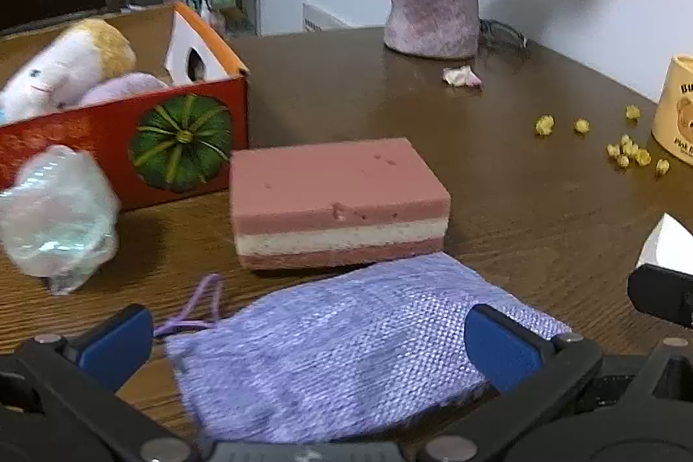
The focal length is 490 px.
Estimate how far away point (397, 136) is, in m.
0.353
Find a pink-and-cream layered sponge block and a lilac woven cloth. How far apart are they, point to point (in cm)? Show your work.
Pink-and-cream layered sponge block: at (343, 202), depth ~ 22.0 cm
Lilac woven cloth: at (357, 352), depth ~ 14.8 cm
Difference across the image ~ 4.6 cm
Depth difference = 22.0 - 14.8 = 7.2 cm
Total distance = sqrt(difference across the image**2 + depth difference**2) = sqrt(4.6**2 + 7.2**2) = 8.5 cm
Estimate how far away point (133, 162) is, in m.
0.255
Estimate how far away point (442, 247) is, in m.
0.232
